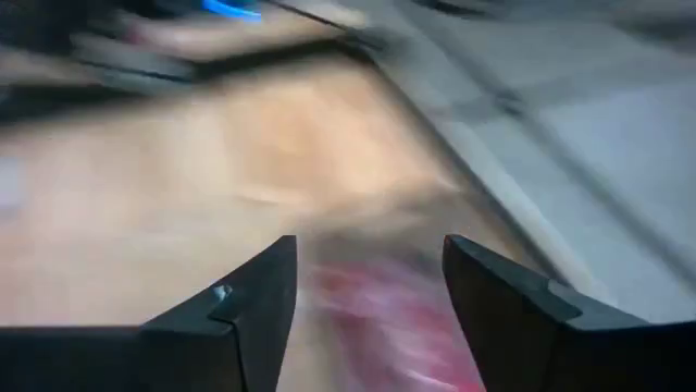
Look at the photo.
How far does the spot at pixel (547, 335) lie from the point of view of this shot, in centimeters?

approximately 6.3 cm

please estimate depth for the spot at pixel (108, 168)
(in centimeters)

approximately 37.7 cm

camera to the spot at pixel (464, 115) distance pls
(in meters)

approximately 1.732 m

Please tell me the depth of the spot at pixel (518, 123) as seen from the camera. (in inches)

approximately 67.0 in

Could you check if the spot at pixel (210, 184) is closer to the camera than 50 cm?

yes

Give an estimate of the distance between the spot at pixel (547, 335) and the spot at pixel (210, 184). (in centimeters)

approximately 35.3 cm

